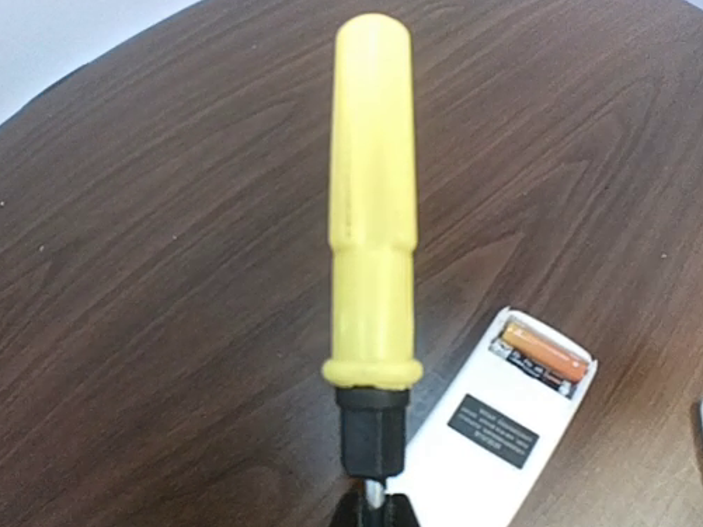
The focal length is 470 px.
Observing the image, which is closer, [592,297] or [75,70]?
[592,297]

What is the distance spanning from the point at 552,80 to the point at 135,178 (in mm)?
320

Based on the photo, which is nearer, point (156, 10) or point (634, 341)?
point (634, 341)

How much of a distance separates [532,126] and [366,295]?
10.51 inches

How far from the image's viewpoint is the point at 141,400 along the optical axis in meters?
0.22

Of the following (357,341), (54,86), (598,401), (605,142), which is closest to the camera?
(357,341)

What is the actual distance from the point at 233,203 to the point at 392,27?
0.20 meters

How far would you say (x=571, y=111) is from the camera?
0.31 m

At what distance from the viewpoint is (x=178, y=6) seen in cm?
45.8

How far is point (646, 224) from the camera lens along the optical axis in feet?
0.82

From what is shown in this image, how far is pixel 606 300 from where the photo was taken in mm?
226

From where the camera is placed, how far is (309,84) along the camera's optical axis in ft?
1.12

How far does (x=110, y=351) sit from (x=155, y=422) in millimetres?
52

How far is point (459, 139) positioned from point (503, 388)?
17.2 centimetres

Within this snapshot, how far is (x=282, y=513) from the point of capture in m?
0.18

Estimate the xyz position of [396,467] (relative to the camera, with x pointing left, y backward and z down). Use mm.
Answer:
(-8, -83, 38)

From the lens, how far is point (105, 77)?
0.39 m

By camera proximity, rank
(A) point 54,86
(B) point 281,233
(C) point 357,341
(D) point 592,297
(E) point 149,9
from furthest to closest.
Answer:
(E) point 149,9
(A) point 54,86
(B) point 281,233
(D) point 592,297
(C) point 357,341

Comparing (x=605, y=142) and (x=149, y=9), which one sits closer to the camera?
(x=605, y=142)

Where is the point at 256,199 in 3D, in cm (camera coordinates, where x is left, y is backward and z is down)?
(5.8, -28.2, -3.9)

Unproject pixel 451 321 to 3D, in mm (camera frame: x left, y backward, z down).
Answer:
(-49, -229, 29)

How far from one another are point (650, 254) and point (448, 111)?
165 millimetres

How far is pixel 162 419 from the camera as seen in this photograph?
0.21m
